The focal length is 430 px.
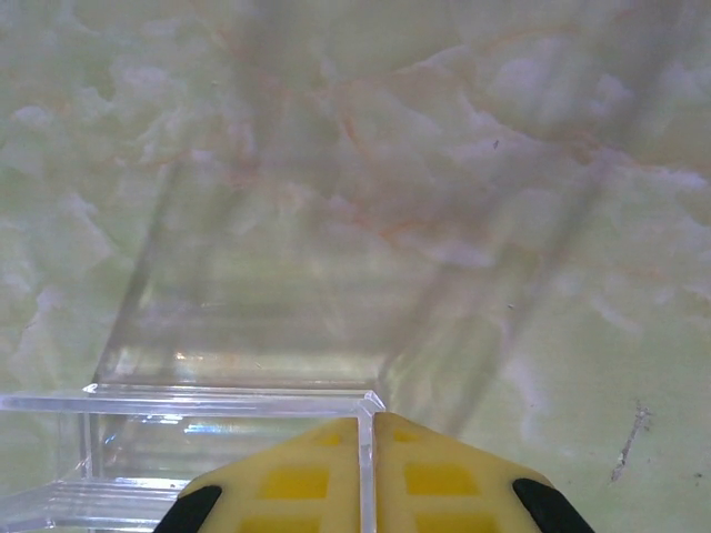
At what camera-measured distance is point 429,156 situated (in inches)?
5.38

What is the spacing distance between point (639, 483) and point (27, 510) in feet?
0.70

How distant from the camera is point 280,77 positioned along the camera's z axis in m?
0.14

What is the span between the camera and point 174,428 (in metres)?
0.15

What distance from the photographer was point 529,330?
13.8cm

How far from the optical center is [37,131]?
0.15 metres

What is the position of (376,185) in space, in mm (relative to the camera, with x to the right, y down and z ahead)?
(6, -26, 138)

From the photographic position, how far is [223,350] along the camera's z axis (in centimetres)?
14.6

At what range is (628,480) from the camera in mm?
139

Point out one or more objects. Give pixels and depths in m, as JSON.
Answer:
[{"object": "tray", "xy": [222, 396], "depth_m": 0.147}]

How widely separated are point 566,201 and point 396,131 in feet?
0.19

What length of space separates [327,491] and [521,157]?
0.11 meters

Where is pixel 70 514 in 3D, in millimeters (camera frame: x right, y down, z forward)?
(-105, 90, 156)

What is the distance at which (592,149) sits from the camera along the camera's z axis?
0.13 m

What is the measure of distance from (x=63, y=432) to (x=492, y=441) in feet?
0.49
